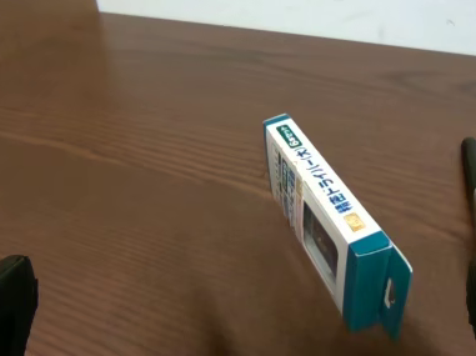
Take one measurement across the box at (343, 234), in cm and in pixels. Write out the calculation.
Physical size ~ 15.9 cm
Opposite edges: (276, 116), (398, 330)
Apparent size = sqrt((398 - 276)**2 + (330 - 116)**2) = 246 px
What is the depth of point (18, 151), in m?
0.40
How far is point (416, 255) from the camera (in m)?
0.29
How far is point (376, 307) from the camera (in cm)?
23.1
